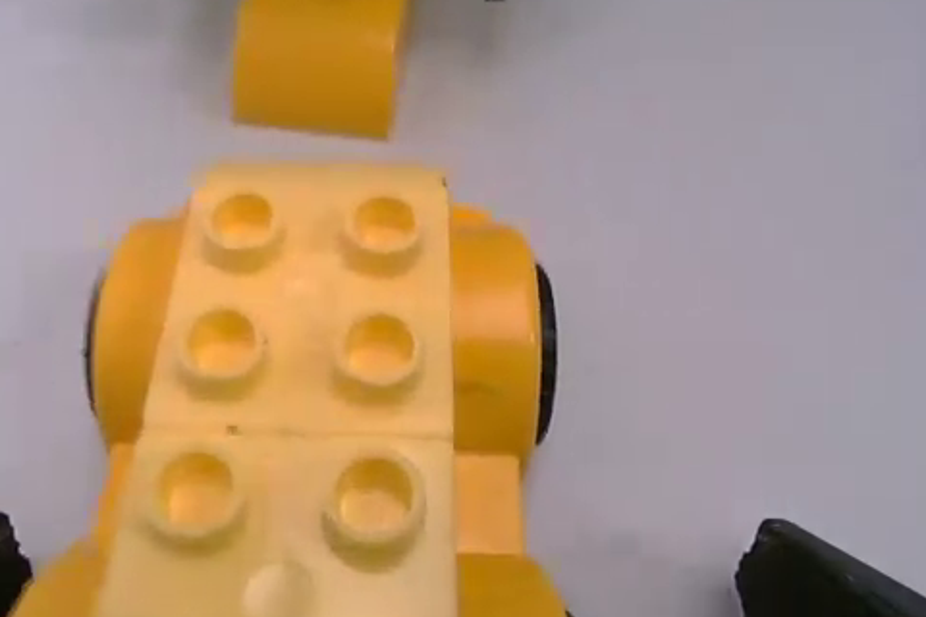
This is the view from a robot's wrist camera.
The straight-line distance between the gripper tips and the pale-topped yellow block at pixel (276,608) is 33 mm.
